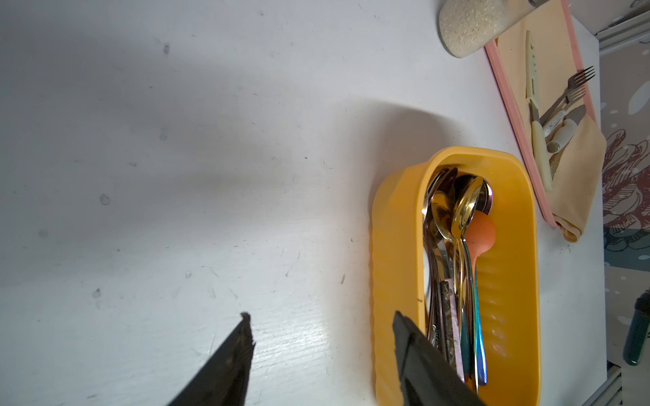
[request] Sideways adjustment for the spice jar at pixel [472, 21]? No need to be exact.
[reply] Best guess: 15 cm right.
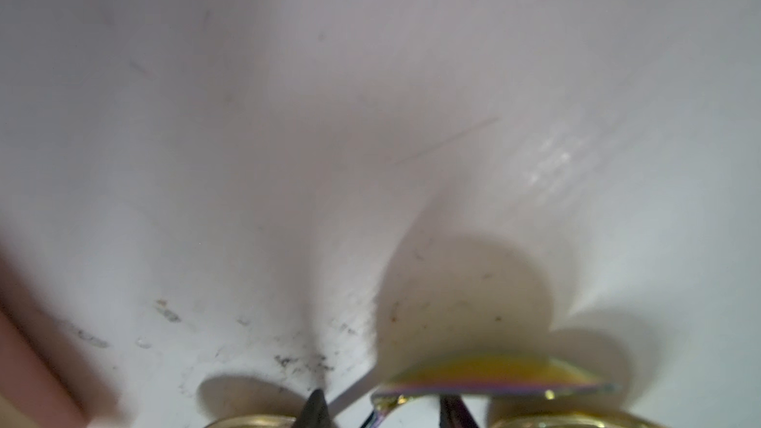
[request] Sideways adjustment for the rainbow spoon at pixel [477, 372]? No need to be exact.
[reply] Best guess: 2 cm right.
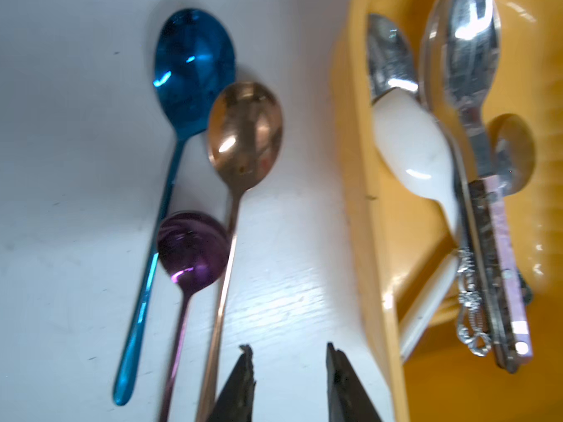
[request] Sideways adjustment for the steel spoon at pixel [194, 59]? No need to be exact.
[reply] Best guess: 4 cm left.
